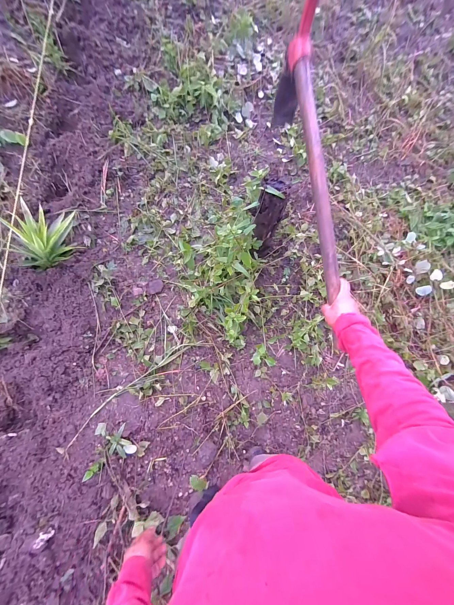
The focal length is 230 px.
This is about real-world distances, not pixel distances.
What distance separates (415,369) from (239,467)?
1.19 meters

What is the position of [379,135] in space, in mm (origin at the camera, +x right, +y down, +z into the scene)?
(1146, -1253, 1718)

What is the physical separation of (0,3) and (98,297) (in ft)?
5.95

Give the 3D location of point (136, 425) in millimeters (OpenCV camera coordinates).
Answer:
(-433, 589, 1094)

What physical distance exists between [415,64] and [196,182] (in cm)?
201.0

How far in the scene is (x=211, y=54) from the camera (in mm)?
1469

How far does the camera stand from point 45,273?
1148mm

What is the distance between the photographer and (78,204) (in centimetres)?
126.1

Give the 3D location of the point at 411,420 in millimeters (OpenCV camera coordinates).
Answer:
(287, 182, 356)

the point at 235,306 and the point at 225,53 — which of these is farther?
the point at 225,53

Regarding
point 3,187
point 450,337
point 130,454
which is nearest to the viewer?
point 130,454

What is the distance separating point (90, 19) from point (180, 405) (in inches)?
93.73

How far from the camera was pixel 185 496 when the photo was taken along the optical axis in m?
1.10

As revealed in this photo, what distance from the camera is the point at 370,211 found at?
1.58 metres

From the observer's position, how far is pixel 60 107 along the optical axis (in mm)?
1343

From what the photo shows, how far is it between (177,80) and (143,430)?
2.07 m

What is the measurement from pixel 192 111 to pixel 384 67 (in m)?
1.59

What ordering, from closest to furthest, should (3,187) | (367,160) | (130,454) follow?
(130,454) < (3,187) < (367,160)

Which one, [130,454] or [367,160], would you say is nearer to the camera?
[130,454]

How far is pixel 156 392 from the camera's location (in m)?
1.16

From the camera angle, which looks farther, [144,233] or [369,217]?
[369,217]

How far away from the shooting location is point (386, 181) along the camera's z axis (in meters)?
1.70

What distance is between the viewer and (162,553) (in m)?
0.57
